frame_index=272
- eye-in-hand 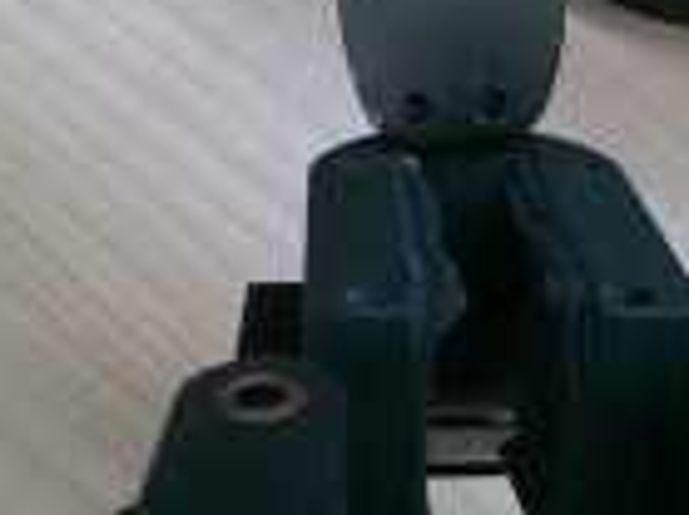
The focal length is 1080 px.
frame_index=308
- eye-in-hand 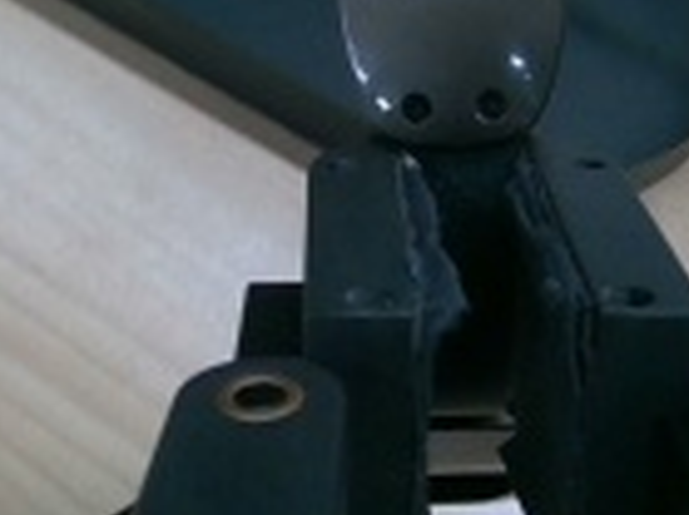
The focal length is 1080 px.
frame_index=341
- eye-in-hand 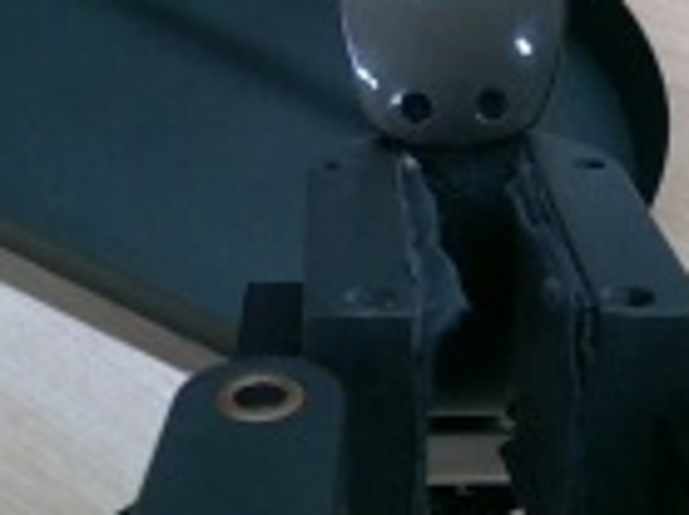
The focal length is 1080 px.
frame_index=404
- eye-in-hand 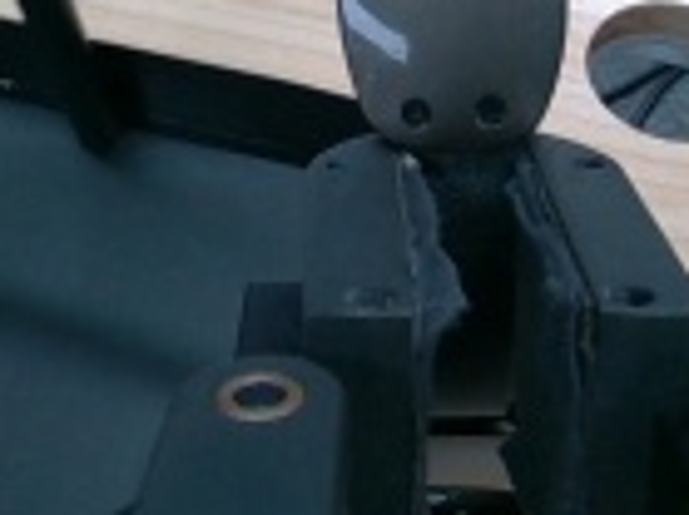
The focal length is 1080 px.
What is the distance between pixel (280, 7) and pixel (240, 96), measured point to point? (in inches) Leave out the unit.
2.3
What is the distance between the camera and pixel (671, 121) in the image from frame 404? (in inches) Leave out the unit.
12.0
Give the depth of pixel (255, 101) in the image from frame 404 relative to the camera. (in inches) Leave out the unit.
10.6
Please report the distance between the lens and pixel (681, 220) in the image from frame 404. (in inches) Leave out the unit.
11.1
